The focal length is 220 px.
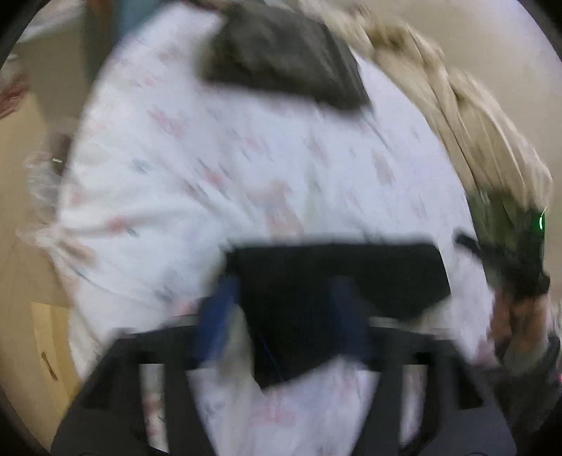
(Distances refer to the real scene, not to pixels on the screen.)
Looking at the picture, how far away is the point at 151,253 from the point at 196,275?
0.135 ft

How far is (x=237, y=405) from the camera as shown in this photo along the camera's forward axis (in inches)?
5.15

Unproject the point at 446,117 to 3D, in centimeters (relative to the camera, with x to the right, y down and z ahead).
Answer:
(60.7, -39.9, 54.6)

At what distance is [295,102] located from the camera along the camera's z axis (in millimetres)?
318

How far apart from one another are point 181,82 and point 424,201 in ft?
1.54

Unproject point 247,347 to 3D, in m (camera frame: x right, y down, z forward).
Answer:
(-0.029, 0.103, 0.159)

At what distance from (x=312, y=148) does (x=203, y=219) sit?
186mm

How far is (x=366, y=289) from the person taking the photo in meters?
0.19

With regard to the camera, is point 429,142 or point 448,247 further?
point 429,142

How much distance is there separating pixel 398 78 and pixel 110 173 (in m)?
0.97

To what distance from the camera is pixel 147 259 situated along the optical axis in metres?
0.14

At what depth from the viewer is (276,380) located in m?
0.15

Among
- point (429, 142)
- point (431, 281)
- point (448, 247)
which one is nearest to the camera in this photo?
point (431, 281)

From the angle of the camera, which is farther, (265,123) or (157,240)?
(265,123)

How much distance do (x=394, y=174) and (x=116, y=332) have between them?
448mm

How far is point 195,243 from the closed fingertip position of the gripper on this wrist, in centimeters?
8.7

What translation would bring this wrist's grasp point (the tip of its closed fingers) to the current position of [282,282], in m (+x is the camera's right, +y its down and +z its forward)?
(0.001, 0.006, 0.022)

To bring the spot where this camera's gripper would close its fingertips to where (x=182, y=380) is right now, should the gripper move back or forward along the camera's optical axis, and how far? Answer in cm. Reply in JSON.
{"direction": "back", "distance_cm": 8.2}

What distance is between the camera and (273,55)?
0.25 metres

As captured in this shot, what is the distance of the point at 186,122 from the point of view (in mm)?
217

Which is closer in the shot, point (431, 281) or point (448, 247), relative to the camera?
point (431, 281)

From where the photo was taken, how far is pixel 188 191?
0.619ft

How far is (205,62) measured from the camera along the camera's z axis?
0.864ft

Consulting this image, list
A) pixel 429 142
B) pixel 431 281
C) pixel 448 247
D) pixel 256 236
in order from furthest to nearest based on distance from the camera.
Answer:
pixel 429 142 → pixel 448 247 → pixel 431 281 → pixel 256 236

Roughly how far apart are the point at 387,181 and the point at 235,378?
358 mm

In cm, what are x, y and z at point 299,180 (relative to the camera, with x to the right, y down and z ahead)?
(2.1, -5.4, 25.4)

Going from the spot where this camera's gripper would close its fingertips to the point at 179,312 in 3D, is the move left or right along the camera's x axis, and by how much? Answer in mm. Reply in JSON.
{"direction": "left", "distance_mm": 78}
